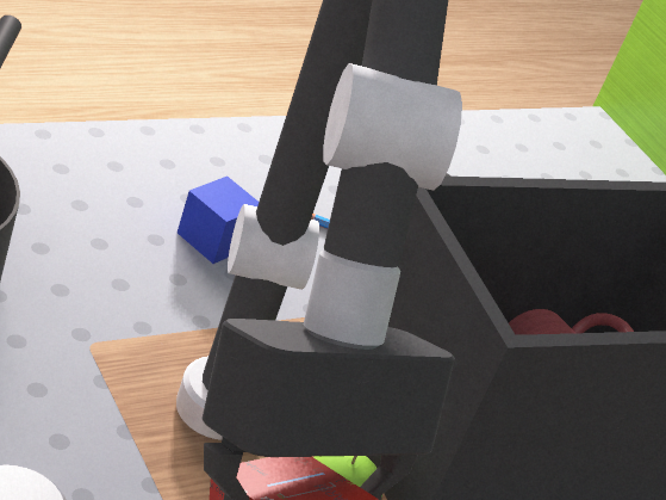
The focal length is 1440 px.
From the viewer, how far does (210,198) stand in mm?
1346

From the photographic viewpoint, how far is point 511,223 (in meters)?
1.22

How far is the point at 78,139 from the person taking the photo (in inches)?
57.03

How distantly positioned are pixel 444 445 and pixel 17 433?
0.33 meters

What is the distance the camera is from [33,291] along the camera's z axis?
1.25 m

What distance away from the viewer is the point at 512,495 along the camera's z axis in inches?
45.29

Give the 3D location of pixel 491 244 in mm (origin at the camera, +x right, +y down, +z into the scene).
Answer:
(135, -5, 1230)

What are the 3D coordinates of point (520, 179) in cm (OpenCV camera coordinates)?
(15.7, -5.9, 120.5)

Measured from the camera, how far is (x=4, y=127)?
4.683ft

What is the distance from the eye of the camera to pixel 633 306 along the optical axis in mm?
1352

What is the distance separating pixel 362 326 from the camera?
743 millimetres

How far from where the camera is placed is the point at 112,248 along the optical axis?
52.34 inches

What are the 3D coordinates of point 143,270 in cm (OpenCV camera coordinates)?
(-17.4, 1.9, 131.9)
